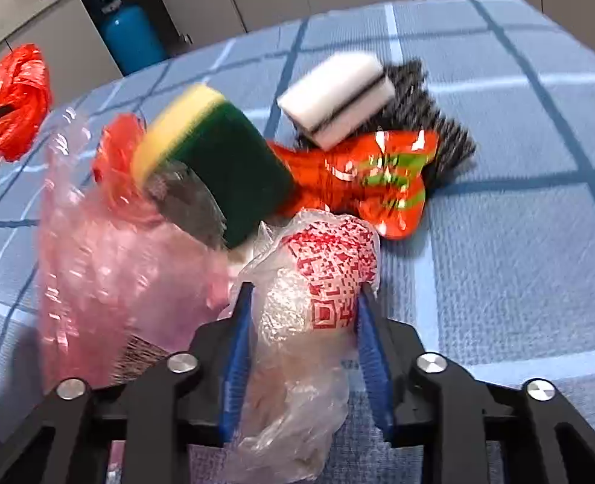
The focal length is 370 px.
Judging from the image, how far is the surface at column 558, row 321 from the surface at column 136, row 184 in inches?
Roughly 7.2 inches

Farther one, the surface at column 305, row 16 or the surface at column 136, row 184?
The surface at column 305, row 16

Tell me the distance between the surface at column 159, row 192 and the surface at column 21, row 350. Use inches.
Roughly 7.9 inches

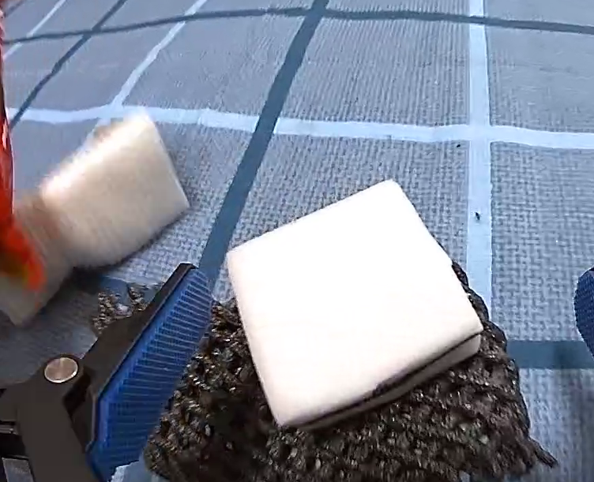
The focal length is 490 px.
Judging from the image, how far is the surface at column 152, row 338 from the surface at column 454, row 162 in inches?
Roughly 6.1 inches

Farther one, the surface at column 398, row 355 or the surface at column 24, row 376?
The surface at column 24, row 376

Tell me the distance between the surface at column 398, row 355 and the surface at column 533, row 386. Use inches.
Roughly 2.4 inches

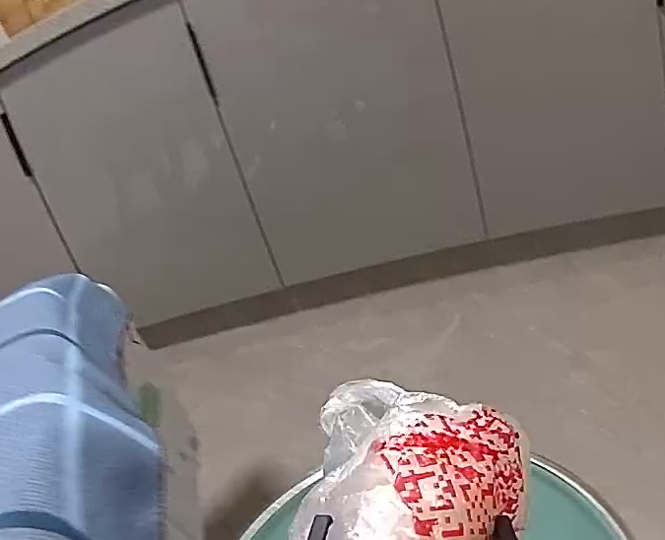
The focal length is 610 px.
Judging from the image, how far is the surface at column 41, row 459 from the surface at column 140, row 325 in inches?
Roughly 43.4 inches

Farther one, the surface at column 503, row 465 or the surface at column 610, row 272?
The surface at column 610, row 272

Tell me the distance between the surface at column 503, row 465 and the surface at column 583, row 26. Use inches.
Roughly 42.3 inches

